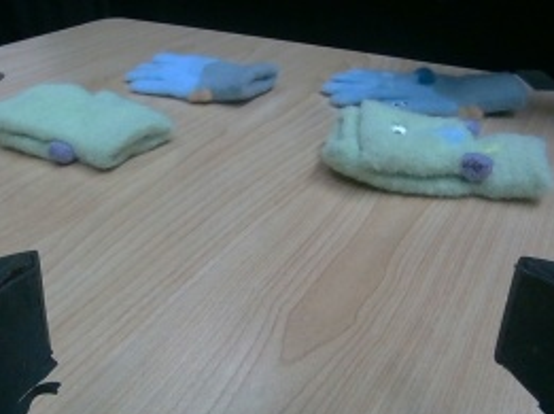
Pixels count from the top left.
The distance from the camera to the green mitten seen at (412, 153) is twenty-three centimetres.
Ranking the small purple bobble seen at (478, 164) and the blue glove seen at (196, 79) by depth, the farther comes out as the blue glove.
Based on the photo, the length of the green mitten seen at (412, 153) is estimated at eleven centimetres.
